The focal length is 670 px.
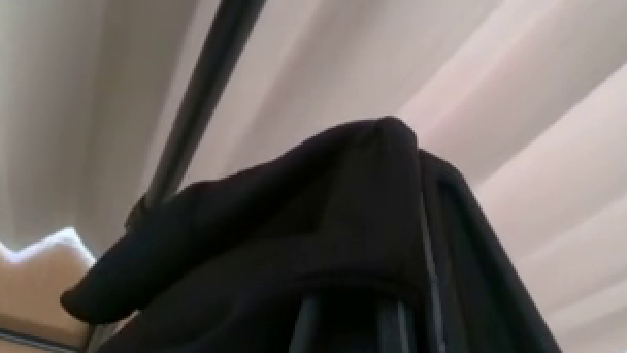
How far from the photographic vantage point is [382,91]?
2.407 ft

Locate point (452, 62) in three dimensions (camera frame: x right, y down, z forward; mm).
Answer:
(141, -114, 672)

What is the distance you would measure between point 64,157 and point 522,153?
0.67 m

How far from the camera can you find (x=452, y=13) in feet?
2.01

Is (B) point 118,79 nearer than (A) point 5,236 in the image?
Yes

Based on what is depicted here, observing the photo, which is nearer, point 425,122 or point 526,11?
point 526,11

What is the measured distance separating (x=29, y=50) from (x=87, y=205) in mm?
414

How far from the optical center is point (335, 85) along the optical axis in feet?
2.43

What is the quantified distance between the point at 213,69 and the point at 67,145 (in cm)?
73.1

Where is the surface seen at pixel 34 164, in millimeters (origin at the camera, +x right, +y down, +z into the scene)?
(-411, -18, 1015)

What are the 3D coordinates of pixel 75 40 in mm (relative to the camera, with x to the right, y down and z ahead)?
(-267, -153, 776)

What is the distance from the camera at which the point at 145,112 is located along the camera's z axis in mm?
874

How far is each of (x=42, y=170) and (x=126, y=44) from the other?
0.37 m

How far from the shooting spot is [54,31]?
0.77 meters

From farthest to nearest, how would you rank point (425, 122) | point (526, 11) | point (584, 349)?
point (584, 349)
point (425, 122)
point (526, 11)

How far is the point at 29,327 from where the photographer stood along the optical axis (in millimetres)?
1153

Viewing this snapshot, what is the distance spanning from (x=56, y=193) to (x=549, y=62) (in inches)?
32.09

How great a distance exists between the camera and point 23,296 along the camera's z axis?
1173 millimetres

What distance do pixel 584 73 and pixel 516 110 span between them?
0.289 ft

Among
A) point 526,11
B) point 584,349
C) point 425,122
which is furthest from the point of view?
point 584,349

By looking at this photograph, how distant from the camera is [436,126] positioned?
76.3 cm

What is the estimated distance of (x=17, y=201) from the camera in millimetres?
1086
